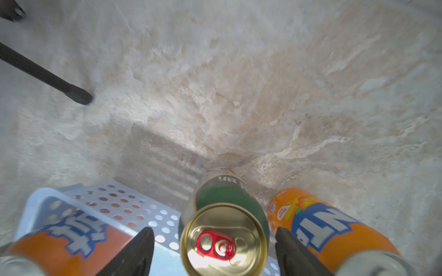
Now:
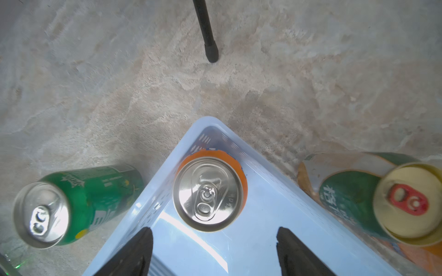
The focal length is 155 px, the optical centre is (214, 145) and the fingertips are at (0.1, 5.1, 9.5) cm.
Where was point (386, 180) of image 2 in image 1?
[189, 229]
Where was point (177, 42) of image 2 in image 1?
[47, 91]
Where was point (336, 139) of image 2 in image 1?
[230, 149]
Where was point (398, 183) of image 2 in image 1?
[206, 229]
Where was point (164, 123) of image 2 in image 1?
[58, 180]
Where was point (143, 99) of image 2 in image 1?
[31, 161]
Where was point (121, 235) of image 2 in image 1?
out of view
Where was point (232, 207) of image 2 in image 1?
out of view
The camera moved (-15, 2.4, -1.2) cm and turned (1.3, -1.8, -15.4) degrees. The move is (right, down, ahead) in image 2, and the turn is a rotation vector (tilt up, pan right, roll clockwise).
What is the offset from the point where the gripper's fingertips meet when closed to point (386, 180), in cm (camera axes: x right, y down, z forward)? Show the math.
Match in image 1: (189, 229)
Lens distortion: small
With the camera's turn undone = (189, 229) rotated by (-1.3, 1.8, 15.4) degrees = (172, 224)
Parallax in x = 172 − 386 = -214 px
Pixels from centre = 172 − 214 = -42 px
Depth = (focal length × move right − pixels from centre × move ahead) ÷ parallax = (155 × (-15) − (-42) × (-1.2)) ÷ (-214) = (-2325 − 50.4) ÷ (-214) = -2375.4 ÷ (-214) = 11.1 cm
Right of the camera ≈ 12.3 cm
Down from the camera ≈ 2.3 cm
From the fingertips = (right, down, depth) − fingertips = (12.3, 2.3, 11.1) − (0.1, 5.1, 9.5) = (12.2, -2.8, 1.6) cm
Between the fingers? no
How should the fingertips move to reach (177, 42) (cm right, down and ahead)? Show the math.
Match in image 1: (47, 91)
Lens distortion: small
With the camera's turn undone = (47, 91) rotated by (-1.3, 1.8, 15.4) degrees = (78, 57)
Parallax in x = 78 − 177 = -99 px
Pixels from centre = 78 − 214 = -136 px
Depth = (focal length × move right − pixels from centre × move ahead) ÷ parallax = (155 × (-15) − (-136) × (-1.2)) ÷ (-99) = (-2325 − 163.2) ÷ (-99) = -2488.2 ÷ (-99) = 25.1 cm
Right of the camera ≈ -6.0 cm
Down from the camera ≈ -15.6 cm
From the fingertips = (right, down, depth) − fingertips = (-6.0, -15.6, 25.1) − (0.1, 5.1, 9.5) = (-6.1, -20.7, 15.6) cm
Between the fingers? no
